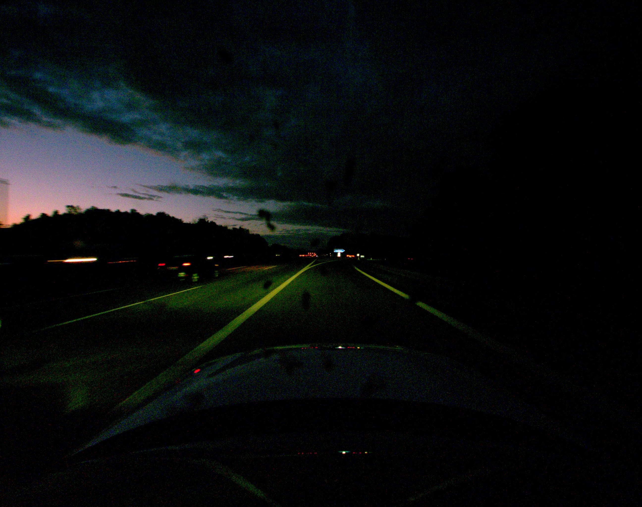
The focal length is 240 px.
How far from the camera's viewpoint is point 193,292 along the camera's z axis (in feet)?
30.8

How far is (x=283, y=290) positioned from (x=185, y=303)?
3535 mm

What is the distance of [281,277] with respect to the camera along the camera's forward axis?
48.1 feet

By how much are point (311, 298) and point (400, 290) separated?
3.88 m

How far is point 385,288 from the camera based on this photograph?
398 inches

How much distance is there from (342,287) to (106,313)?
7.68 m

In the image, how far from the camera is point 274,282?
489 inches

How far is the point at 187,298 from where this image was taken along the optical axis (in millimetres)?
8321

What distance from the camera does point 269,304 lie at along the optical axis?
693cm

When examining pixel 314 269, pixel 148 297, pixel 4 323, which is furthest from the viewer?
pixel 314 269

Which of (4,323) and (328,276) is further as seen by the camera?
(328,276)

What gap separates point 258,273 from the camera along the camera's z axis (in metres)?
18.1

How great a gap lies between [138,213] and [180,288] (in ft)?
293

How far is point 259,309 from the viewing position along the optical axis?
6400 millimetres

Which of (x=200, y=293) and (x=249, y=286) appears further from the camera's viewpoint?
(x=249, y=286)

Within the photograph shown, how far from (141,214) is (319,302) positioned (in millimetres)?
95275

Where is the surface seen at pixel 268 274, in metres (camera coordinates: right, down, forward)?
(-3.97, 1.55, 16.85)

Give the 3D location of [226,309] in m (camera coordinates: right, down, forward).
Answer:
(-2.72, 1.55, 6.61)

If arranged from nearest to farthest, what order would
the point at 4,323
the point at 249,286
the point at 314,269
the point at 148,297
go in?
the point at 4,323 → the point at 148,297 → the point at 249,286 → the point at 314,269

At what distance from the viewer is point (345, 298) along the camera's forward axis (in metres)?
7.87

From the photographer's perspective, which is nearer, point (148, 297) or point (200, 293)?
point (148, 297)

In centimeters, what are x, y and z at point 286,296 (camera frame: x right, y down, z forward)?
(-133, 150, 815)

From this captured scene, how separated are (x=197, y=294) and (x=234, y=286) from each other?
2.06 metres
